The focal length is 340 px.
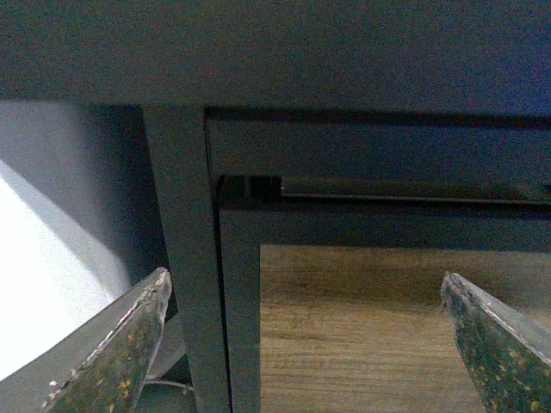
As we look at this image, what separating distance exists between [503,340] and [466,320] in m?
0.012

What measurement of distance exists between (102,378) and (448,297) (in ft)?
0.300

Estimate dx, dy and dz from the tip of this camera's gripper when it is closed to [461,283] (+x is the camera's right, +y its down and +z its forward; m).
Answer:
(0.042, -0.001, -0.009)

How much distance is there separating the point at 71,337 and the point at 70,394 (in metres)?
0.013

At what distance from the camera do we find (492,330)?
0.080 metres

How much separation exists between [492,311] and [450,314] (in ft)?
0.059

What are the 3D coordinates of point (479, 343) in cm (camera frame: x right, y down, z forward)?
(5.1, 3.3, 8.4)

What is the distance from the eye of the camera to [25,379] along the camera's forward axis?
6.0 cm

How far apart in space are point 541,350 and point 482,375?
19 mm

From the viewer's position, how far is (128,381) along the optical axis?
79 mm

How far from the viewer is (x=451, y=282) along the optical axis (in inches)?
3.84

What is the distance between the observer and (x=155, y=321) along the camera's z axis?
0.294 feet

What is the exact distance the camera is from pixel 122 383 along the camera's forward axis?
0.076 metres

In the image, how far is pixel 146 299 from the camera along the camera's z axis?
84 millimetres

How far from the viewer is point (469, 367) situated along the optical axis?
0.088 meters

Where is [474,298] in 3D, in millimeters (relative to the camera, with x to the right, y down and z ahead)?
(50, 22, 86)

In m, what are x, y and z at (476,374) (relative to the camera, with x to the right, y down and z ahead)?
(0.050, 0.041, 0.085)

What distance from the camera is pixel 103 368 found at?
6.9 cm
